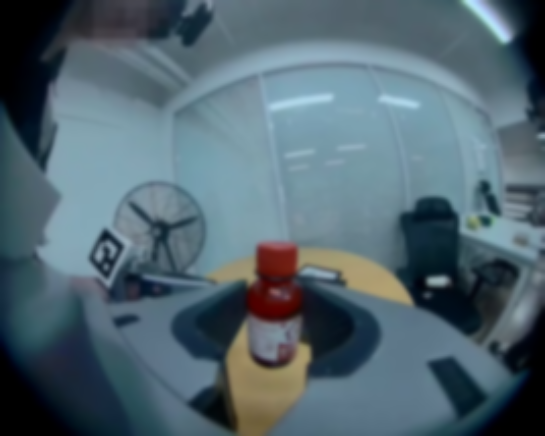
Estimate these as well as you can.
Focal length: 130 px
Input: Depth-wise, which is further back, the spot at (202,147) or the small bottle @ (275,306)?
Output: the spot at (202,147)
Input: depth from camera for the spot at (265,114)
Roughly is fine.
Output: 96 cm
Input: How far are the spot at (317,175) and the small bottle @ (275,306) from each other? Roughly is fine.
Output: 103 cm
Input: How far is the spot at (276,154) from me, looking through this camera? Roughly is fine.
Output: 100 cm
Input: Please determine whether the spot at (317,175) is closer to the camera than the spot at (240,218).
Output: yes
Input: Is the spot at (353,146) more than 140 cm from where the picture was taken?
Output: no
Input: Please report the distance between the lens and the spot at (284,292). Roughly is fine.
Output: 8 cm
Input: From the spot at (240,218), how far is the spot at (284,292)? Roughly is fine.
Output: 109 cm
